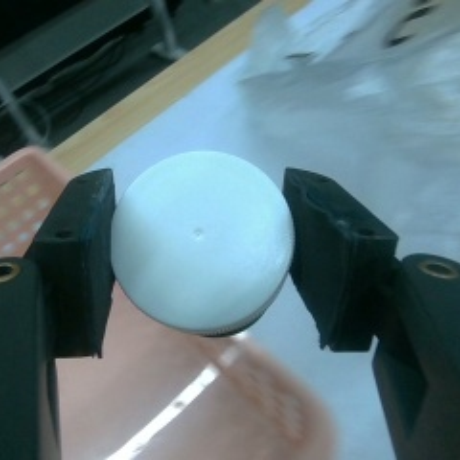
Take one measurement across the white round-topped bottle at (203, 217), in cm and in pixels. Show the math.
Actual size ≈ 4.6 cm
Opposite edges: (203, 152), (203, 334)
Size in the image = 334 − 152 = 182 px
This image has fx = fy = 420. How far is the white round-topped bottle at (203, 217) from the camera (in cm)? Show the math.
Distance from the camera = focal length × actual size / size in the image = 420 × 4.6 / 182 = 10.6 cm
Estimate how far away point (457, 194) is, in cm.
28.9
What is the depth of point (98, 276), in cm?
8.8
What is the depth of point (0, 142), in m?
1.655
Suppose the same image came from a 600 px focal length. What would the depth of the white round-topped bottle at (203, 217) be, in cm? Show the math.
Distance from the camera = focal length × actual size / size in the image = 600 × 4.6 / 182 = 15.2 cm
